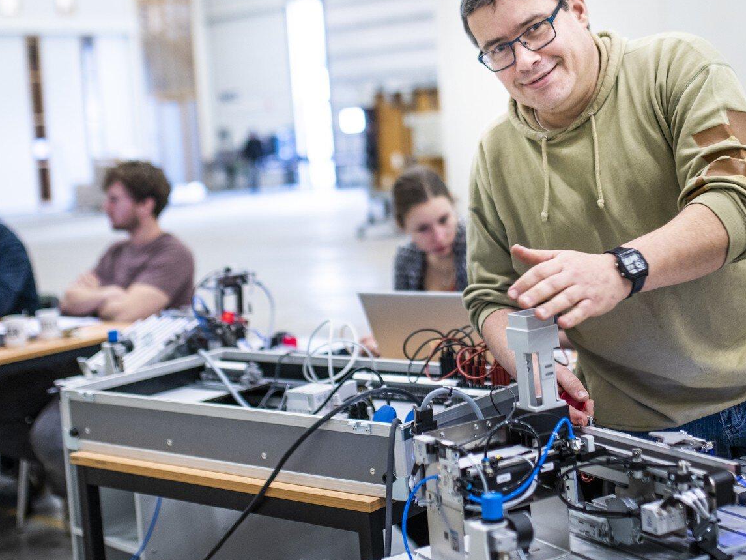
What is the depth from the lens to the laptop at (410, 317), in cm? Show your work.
Opposite edges: (368, 324), (470, 325)
Real size parallel to the image plane ≈ 24.3 cm
Apparent size = √((470 − 368)² + (325 − 324)²) = 102 px
Focal length ≈ 1010 px
Distance from the camera = focal length × real size / apparent size = 1010 × 24.3 / 102 = 240.6 cm
